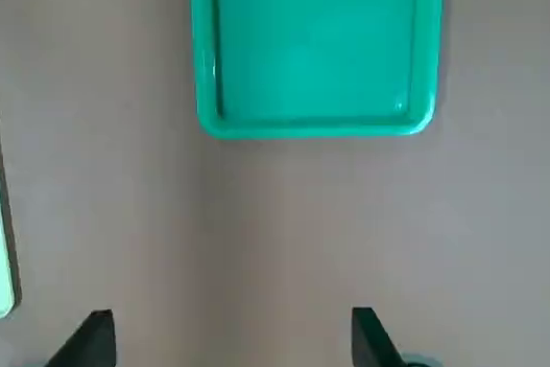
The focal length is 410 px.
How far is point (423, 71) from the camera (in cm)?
56.2
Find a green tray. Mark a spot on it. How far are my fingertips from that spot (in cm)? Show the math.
Where the fingertips would meet: at (237, 310), depth ≈ 15.6 cm
Green tray: at (316, 26), depth ≈ 56.4 cm
Forward = object depth − fingertip depth = 56.4 − 15.6 = 40.8 cm
Right of the fingertips ≈ 8.9 cm
Down from the fingertips ≈ -25.4 cm
Distance = √(forward² + right² + down²) = √(40.8² + 8.9² + (-25.4)²) = 48.9 cm
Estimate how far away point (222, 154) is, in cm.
60.7
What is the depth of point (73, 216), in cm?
63.4
